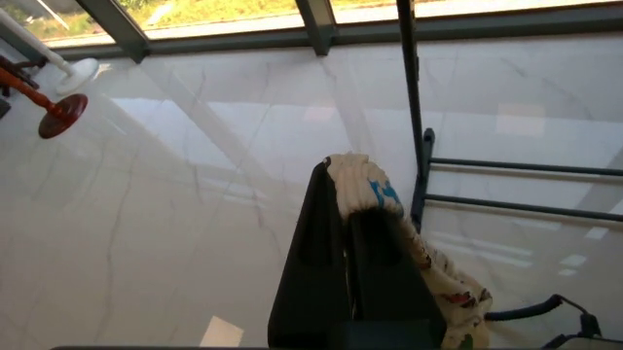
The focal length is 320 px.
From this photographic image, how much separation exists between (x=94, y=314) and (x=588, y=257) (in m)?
0.934

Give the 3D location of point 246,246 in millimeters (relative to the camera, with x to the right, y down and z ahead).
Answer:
(-132, 149, 662)

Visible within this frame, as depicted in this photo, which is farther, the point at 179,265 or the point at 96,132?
the point at 96,132

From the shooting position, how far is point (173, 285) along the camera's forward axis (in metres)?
0.669

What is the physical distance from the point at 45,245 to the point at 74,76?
34.21 inches

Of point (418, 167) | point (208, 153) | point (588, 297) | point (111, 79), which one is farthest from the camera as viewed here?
point (111, 79)

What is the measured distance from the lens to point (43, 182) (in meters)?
1.024

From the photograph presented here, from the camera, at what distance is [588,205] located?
48.9 centimetres

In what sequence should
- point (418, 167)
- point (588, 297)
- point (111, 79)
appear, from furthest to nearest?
1. point (111, 79)
2. point (418, 167)
3. point (588, 297)

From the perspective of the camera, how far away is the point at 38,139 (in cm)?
117.5

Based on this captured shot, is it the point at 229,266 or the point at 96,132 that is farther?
the point at 96,132

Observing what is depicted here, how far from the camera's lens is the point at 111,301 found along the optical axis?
0.702 metres

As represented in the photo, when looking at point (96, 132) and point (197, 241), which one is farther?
point (96, 132)

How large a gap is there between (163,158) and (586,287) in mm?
939

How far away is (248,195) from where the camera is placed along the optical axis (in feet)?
2.394

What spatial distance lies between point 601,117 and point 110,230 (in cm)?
109.2

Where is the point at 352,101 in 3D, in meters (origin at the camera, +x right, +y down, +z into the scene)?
(0.106, -0.182, 0.782)

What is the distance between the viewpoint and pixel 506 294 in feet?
1.535

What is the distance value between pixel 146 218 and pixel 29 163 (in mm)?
679

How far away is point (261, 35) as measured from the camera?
1.012 metres

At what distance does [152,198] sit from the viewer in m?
0.820

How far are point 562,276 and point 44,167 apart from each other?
141.4cm

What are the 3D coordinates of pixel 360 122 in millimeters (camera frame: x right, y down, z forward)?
(119, -125, 745)
